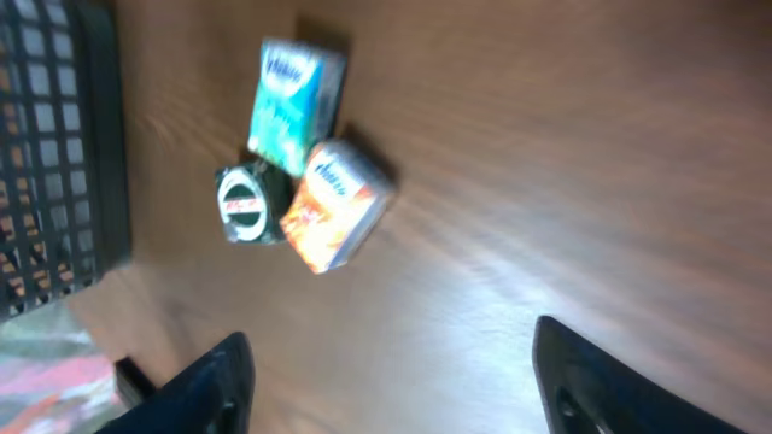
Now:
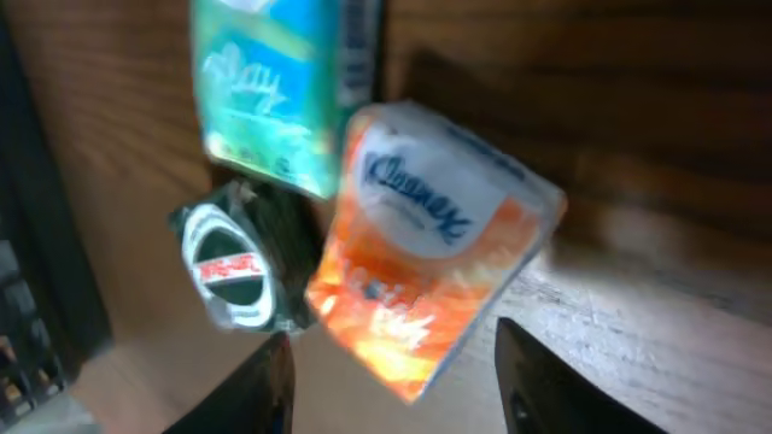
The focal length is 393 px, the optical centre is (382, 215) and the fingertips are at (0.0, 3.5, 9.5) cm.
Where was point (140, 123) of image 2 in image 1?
[201, 115]
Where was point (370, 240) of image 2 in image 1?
[311, 195]
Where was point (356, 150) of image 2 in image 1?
[312, 159]
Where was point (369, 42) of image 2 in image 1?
[329, 115]
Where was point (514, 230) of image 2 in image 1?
[364, 198]
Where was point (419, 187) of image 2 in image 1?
[333, 177]
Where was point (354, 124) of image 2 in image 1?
[314, 149]
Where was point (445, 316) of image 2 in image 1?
[336, 230]
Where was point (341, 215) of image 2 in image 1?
[301, 185]
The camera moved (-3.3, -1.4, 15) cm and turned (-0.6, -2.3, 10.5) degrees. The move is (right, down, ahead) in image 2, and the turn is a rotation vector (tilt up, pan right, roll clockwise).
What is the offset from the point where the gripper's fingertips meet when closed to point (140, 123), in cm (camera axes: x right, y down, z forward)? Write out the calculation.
Match in image 1: (201, 115)
Lens distortion: small
Corrected for the turn = (201, 115) rotated by (0.6, 2.3, -10.5) degrees = (204, 145)
Parallax in x = 204 - 140 = 64 px
Pixels from centre = 204 - 382 = -178 px
Depth = (focal length * move right - pixels from centre * move ahead) / parallax = (393 * (-3.3) - (-178) * 15) / 64 = (-1296.9 - (-2670)) / 64 = 1373.1 / 64 = 21.5 cm
Right of the camera ≈ -13.4 cm
Down from the camera ≈ -5.1 cm
Offset = (right, down, depth) - fingertips = (-13.4, -5.1, 21.5) - (0.0, 3.5, 9.5) = (-13.4, -8.6, 12.0) cm
Between the fingers? no
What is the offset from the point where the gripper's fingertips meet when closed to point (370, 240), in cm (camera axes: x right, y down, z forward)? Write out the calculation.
Match in image 1: (311, 195)
Lens distortion: small
Corrected for the turn = (311, 195) rotated by (0.6, 2.3, -10.5) degrees = (324, 203)
Parallax in x = 324 - 370 = -46 px
Pixels from centre = 324 - 382 = -58 px
Depth = (focal length * move right - pixels from centre * move ahead) / parallax = (393 * (-3.3) - (-58) * 15) / (-46) = (-1296.9 - (-870)) / (-46) = -426.9 / (-46) = 9.3 cm
Right of the camera = (x - centre x) * depth / focal length = (370 - 382) * 9.3 / 393 = -0.3 cm
Down from the camera = (y - centre y) * depth / focal length = (240 - 215) * 9.3 / 393 = 0.6 cm
Offset = (right, down, depth) - fingertips = (-0.3, 0.6, 9.3) - (0.0, 3.5, 9.5) = (-0.3, -2.9, -0.2) cm
Between the fingers? no
